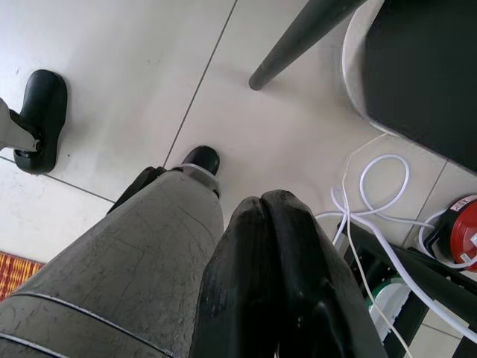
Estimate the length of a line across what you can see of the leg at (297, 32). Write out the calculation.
Physical size ≈ 2.6 cm
Edge pixels: (291, 24), (310, 46)
Size in pixels = √((310 − 291)² + (46 − 24)²) = 29 px
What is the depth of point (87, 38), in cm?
57.2
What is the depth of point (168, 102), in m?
0.606
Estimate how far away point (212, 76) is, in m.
0.611
